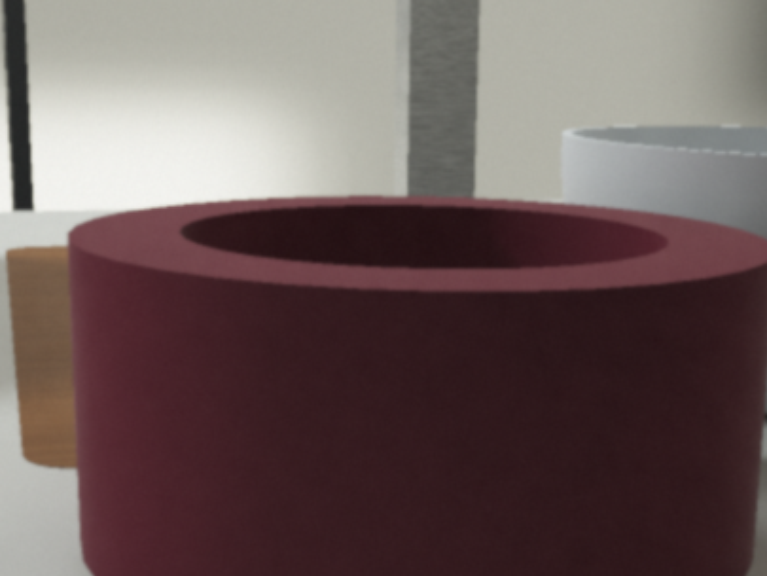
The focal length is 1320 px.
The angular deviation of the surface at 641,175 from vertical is 1°.
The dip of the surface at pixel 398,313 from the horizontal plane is 90°.
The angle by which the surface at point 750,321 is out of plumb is 0°.
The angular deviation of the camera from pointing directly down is 80°.
